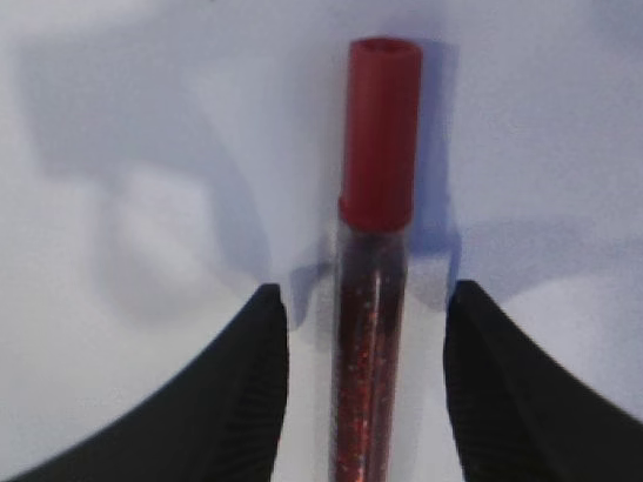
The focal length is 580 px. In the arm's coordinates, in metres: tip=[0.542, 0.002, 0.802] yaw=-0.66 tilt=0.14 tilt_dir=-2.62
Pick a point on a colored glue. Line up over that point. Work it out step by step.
Colored glue: at (374, 272)
Where the gripper would land: (363, 299)
Error right in the image ≈ 0.002 m
Error up in the image ≈ 0.012 m
Image right, in the arm's axes = (cos(yaw), sin(yaw)) = (cos(-0.66), sin(-0.66)) = (0.790, -0.613)
Image up, in the arm's axes = (-sin(yaw), cos(yaw)) = (0.613, 0.790)
Move = error right × image right + error up × image up = 0.002 × (0.790, -0.613) + 0.012 × (0.613, 0.790) = (0.009, 0.008) m
Goal = tip + move = (0.542, 0.002) + (0.009, 0.008) = (0.551, 0.010) m
Distance to move = √(0.009² + 0.008²) = 0.012 m
Already lined up (within 0.02 m)? 0.012 < 0.02, so yes
